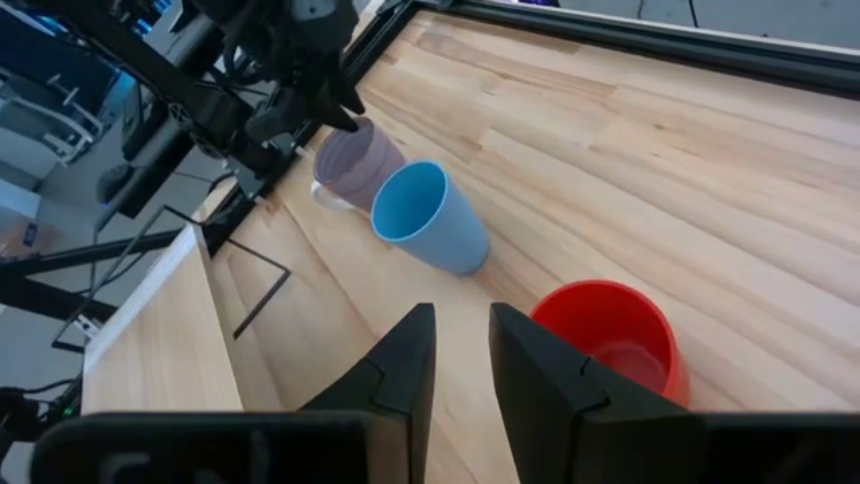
Q: Coming at the red mug at [595, 313] from the side nearest the gripper: is that from the left or right in the image? Format: JSON
A: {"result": "left"}
Q: Suppose a toss meant for the red mug at [595, 313] hit the pale purple mug at [359, 156] instead. Did it go wide to the right or left of the target, as seen by the camera? Format: JSON
A: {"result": "left"}
Q: Suppose a radar at the camera lens pinged once. Would the echo off the red mug at [595, 313] arrive before the echo off the pale purple mug at [359, 156]? Format: JSON
A: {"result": "yes"}
Q: Is `depth(the pale purple mug at [359, 156]) - depth(the red mug at [595, 313])` negative or positive? Format: JSON
A: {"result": "positive"}
